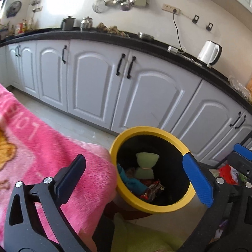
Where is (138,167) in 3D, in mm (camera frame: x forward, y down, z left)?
(443, 161, -48)

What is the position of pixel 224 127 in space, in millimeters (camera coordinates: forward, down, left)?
(587, 15, -642)

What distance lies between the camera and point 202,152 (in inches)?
30.42

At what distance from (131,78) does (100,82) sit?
19.4 centimetres

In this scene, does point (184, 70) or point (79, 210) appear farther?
point (184, 70)

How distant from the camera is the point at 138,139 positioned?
387mm

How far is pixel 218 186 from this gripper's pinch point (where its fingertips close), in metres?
0.10

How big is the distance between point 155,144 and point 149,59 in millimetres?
398

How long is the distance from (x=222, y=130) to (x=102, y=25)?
4.073ft

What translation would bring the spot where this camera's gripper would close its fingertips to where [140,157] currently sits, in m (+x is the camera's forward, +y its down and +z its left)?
(0.294, 0.083, -0.044)

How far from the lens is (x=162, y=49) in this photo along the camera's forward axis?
0.44 meters

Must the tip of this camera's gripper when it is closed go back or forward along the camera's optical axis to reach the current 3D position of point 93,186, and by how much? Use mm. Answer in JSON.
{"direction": "forward", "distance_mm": 45}

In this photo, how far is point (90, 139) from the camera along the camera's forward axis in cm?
92.2

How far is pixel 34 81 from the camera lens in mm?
817

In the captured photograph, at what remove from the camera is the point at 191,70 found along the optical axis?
46.1 cm

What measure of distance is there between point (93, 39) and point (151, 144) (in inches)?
23.54

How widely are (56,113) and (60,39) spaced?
67.7 cm

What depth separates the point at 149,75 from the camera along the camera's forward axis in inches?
22.06

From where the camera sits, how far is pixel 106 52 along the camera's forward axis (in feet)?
1.77

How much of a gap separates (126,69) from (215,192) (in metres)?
0.62

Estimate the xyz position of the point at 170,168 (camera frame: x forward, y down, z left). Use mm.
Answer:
(400, 159, -163)

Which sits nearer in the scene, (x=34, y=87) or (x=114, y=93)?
(x=114, y=93)

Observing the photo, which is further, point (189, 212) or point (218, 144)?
point (218, 144)

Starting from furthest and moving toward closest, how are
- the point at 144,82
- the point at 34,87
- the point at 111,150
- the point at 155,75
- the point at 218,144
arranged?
the point at 34,87, the point at 218,144, the point at 144,82, the point at 155,75, the point at 111,150

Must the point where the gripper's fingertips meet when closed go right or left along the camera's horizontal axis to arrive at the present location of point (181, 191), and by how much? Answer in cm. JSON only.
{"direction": "right", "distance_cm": 15.9}

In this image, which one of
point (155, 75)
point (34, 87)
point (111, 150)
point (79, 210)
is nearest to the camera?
point (79, 210)

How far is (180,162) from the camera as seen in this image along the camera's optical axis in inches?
14.29
